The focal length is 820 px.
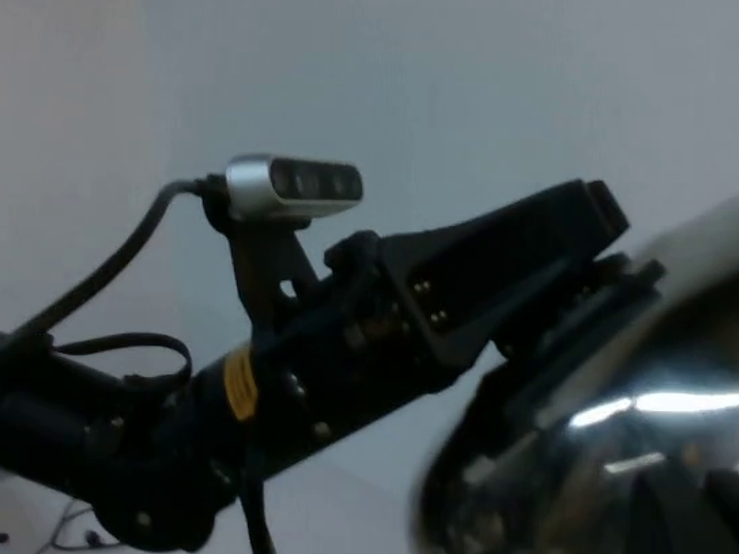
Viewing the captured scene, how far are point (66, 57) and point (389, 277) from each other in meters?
0.880

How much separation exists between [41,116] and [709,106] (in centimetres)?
76.9

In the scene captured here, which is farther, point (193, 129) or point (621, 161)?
point (193, 129)

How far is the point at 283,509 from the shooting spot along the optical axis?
3.361ft

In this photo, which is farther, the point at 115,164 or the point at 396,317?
the point at 115,164

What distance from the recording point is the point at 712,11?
24.33 inches

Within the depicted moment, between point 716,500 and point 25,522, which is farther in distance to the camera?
point 25,522

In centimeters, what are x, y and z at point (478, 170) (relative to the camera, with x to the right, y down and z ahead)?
(10.0, -9.7, 76.4)

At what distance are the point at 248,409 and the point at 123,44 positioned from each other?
84.9 cm

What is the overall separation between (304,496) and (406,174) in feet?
1.530

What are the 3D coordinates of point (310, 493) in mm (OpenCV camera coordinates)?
(-76, 281, 1061)

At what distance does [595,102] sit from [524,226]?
433 millimetres

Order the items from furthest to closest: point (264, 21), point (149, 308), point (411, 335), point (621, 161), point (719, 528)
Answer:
1. point (149, 308)
2. point (264, 21)
3. point (621, 161)
4. point (411, 335)
5. point (719, 528)

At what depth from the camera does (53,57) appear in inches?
39.95

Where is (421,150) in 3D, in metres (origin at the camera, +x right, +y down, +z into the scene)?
(0.050, -0.121, 0.798)

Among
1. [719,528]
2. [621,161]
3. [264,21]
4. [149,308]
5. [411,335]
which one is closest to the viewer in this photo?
[719,528]

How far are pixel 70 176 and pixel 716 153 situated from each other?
76.5cm

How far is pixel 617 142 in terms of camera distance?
669 millimetres

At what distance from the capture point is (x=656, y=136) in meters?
0.649

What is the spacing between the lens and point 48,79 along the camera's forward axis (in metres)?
1.018

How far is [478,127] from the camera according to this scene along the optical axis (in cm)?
75.2

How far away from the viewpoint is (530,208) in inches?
11.22

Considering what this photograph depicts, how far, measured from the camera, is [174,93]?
1019 mm
